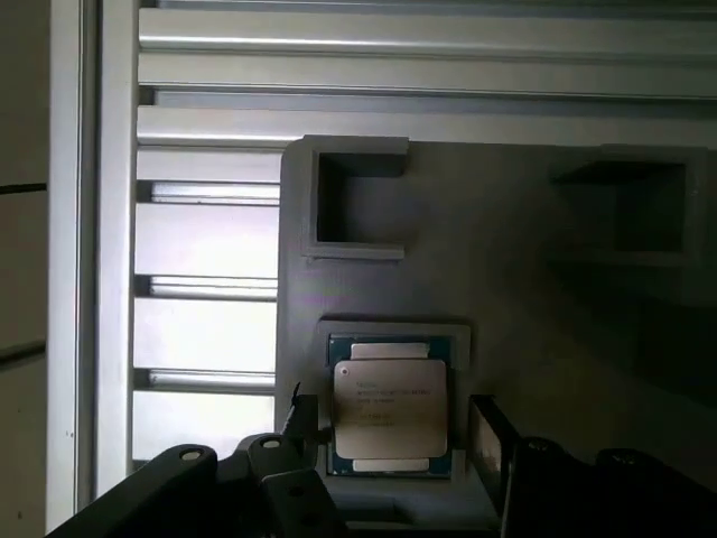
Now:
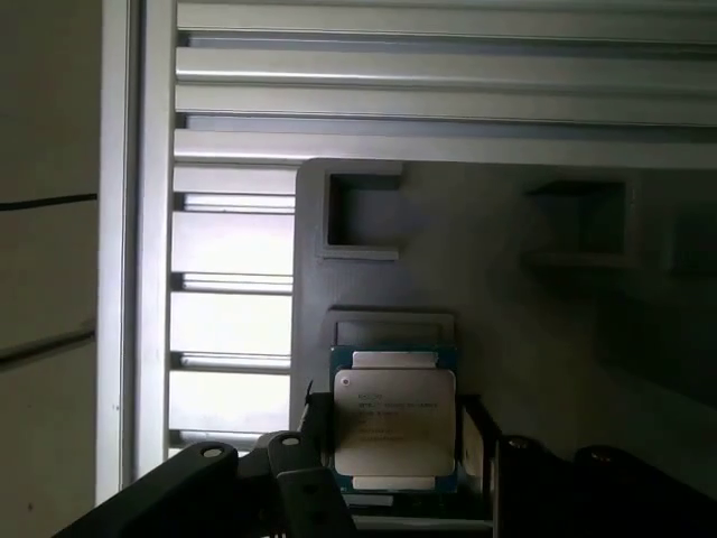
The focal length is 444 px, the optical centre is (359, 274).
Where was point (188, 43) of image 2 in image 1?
[156, 4]
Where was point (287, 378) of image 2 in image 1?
[271, 398]
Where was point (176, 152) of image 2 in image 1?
[140, 134]
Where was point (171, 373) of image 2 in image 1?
[135, 394]
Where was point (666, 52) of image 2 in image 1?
out of view
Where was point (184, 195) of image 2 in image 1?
[151, 184]
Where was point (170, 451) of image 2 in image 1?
hidden
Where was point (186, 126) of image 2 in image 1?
[154, 102]
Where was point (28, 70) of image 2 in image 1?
[16, 63]
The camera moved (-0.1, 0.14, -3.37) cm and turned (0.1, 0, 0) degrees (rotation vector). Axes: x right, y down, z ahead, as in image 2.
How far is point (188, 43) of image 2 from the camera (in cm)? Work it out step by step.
Same point in image 1: (156, 4)
Lens distortion: small
Without the rotation = (156, 4) rotated by (-0.1, 0, 0) degrees = (156, 5)
Parallax in y = 5 - 43 = -38 px
Pixels from centre = 5 - 274 = -269 px
Depth = (focal length · move down - pixels from centre · move ahead) / parallax = (444 · 0.14 - (-269) · (-3.37)) / (-38) = (62.16 - 906.53) / (-38) = -844.37 / (-38) = 22.2 cm
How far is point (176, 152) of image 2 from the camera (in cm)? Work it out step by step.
Same point in image 1: (140, 134)
Lens distortion: small
Without the rotation = (140, 134) rotated by (-0.1, 0, 0) degrees = (140, 135)
Parallax in x = 140 - 176 = -36 px
Pixels from centre = 140 - 359 = -219 px
Depth = (focal length · move right - pixels from centre · move ahead) / parallax = (444 · (-0.1) - (-219) · (-3.37)) / (-36) = (-44.4 - 738.03) / (-36) = -782.43 / (-36) = 21.7 cm
